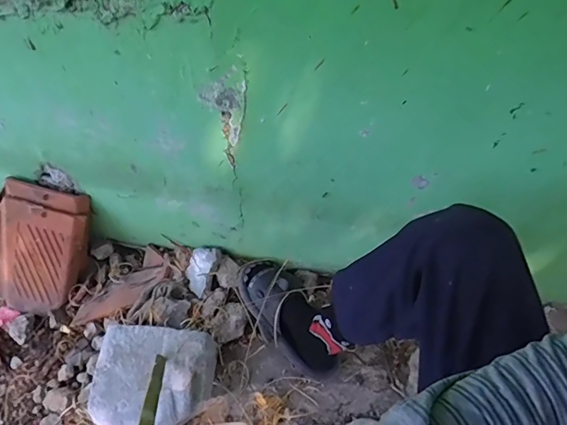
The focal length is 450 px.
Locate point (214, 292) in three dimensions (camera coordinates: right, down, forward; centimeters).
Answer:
(-16.0, 18.3, 102.0)

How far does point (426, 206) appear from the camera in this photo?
79.1 cm

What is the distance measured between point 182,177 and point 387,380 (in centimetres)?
59.0

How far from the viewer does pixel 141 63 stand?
63.1cm

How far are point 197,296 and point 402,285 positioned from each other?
0.55 meters

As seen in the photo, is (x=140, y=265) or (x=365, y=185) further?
(x=140, y=265)

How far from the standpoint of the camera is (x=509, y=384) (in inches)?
14.51

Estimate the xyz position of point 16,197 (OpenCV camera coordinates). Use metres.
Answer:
(-0.573, -0.033, 0.928)

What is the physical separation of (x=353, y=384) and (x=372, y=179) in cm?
45.0

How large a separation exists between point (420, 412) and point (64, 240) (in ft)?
2.85

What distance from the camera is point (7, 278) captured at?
101.9 centimetres

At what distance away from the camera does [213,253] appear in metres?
1.01

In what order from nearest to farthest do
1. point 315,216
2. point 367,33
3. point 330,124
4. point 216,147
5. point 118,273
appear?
point 367,33
point 330,124
point 216,147
point 315,216
point 118,273

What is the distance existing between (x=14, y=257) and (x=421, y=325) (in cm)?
89.5

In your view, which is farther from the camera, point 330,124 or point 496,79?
point 330,124

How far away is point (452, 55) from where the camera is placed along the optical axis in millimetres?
540

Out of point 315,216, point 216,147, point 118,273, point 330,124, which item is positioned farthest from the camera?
point 118,273

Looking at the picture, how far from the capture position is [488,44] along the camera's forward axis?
52.0 centimetres

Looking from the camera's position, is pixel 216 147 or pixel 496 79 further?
pixel 216 147

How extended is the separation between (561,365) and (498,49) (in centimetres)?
33.2

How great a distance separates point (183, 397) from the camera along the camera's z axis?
0.85 meters

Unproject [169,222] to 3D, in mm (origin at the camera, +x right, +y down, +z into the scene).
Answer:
(-259, 22, 995)

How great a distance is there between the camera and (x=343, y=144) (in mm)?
702
